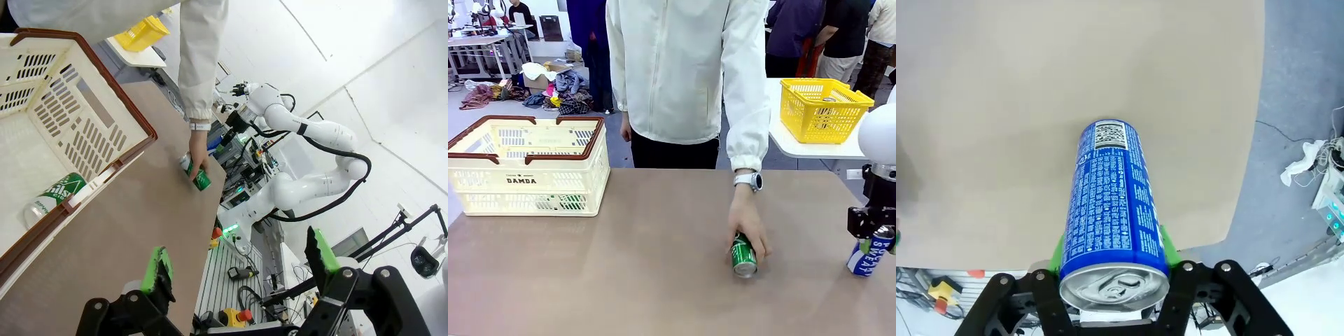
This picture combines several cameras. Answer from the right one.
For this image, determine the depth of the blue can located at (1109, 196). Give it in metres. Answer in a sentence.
In camera coordinates, the blue can located at (1109, 196) has a depth of 0.146m.

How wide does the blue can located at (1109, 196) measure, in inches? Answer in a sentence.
The estimated width of the blue can located at (1109, 196) is 2.1in.

